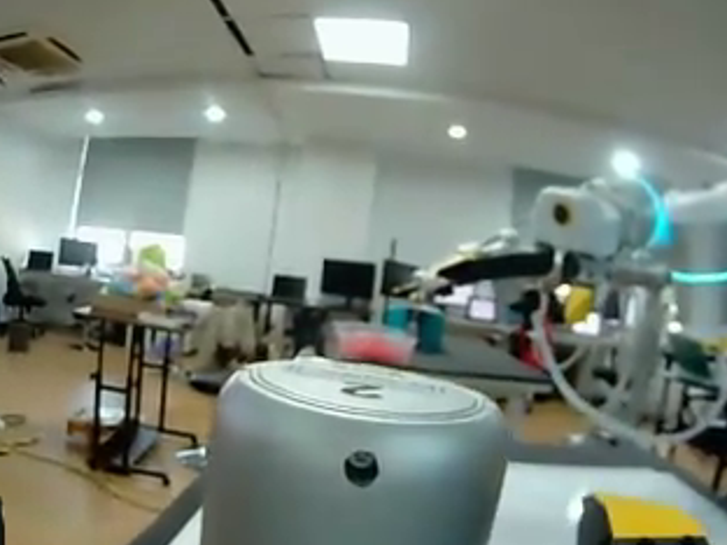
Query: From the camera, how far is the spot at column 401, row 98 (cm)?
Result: The depth is 393.7 cm.
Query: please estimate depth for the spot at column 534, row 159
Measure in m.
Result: I'd estimate 4.873 m.
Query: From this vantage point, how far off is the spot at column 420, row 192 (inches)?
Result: Estimated at 191.2 in.
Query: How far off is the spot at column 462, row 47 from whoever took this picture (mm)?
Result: Around 3069 mm.
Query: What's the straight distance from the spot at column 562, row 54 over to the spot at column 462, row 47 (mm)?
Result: About 693 mm.
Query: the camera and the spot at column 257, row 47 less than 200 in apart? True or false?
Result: True
